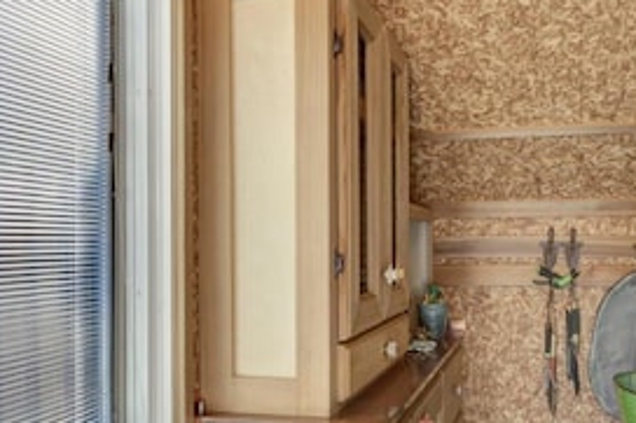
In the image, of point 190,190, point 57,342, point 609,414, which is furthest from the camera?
point 609,414

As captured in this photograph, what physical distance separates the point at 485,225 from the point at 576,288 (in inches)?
18.8

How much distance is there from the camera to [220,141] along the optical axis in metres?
1.31

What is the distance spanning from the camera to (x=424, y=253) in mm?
2419

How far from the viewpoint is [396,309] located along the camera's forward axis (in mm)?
1720

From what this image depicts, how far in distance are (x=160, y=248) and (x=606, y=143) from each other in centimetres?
171

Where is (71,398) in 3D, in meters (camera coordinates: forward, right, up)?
(1.12, -0.43, -0.34)

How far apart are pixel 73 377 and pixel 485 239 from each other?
71.5 inches

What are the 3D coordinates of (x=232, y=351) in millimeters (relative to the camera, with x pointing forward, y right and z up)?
(1310, -170, -308)

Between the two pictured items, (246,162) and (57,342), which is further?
(246,162)

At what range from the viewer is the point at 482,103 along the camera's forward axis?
6.78 ft

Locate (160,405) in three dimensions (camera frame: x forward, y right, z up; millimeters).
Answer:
(1226, -301, -392)

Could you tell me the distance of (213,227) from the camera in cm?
132

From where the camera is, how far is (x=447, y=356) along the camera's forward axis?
6.63 feet

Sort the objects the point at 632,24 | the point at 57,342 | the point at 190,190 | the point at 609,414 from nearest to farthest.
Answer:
the point at 57,342 < the point at 190,190 < the point at 632,24 < the point at 609,414

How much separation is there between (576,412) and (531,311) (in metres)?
0.46

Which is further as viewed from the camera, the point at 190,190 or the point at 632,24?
the point at 632,24

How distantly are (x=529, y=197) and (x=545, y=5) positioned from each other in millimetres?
911

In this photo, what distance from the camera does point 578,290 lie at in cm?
234

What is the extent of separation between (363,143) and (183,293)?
0.58 metres

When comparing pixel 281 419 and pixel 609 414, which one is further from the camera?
pixel 609 414

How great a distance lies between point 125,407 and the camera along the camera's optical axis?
1225 millimetres

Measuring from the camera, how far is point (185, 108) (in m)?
1.25
